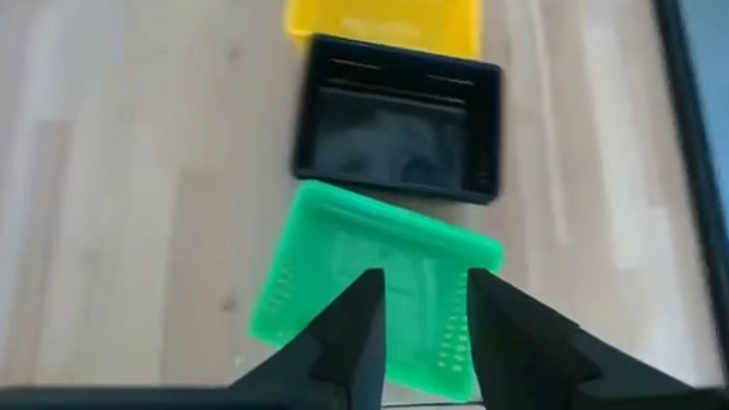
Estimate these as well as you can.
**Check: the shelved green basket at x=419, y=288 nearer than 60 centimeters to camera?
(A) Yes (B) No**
A

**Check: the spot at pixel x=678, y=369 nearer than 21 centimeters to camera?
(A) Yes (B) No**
B

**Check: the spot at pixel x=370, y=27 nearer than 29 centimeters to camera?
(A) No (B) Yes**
A

